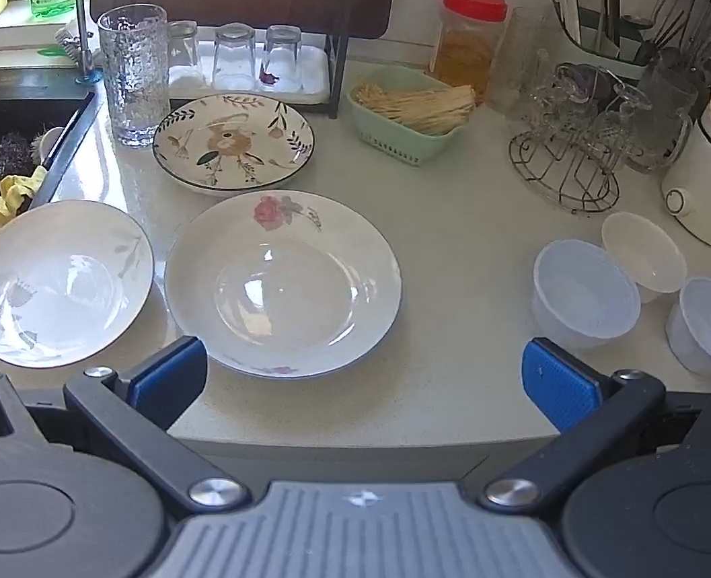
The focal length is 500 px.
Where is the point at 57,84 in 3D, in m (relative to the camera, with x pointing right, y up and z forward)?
(-0.445, 0.287, 0.607)

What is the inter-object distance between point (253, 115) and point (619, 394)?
23.00 inches

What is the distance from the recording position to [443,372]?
0.430 meters

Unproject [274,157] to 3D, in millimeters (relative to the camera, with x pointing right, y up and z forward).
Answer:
(-93, 149, 559)

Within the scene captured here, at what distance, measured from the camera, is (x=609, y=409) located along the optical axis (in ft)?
0.273

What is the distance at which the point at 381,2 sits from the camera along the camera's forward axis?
59.5 centimetres

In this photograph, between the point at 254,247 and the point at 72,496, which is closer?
the point at 72,496

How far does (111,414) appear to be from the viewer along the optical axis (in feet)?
0.264

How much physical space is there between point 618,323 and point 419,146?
293 mm

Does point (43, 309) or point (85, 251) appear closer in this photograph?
point (43, 309)

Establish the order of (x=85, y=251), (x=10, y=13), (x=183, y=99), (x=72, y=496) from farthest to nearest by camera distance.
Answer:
1. (x=10, y=13)
2. (x=183, y=99)
3. (x=85, y=251)
4. (x=72, y=496)

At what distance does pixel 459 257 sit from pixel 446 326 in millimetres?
90

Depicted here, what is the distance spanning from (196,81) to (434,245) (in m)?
0.396

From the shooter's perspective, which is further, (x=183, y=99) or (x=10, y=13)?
(x=10, y=13)

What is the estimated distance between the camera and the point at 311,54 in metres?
0.647

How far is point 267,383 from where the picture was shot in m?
0.398

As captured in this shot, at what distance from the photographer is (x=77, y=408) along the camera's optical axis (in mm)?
83

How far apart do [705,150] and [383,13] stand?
0.482 meters

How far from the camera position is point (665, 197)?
2.093 feet

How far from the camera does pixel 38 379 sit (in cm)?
35.5

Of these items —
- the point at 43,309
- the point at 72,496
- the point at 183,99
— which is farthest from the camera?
the point at 183,99

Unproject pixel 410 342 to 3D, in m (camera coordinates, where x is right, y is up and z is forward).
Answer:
(0.048, -0.047, 0.444)

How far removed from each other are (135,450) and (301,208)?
42.9 cm
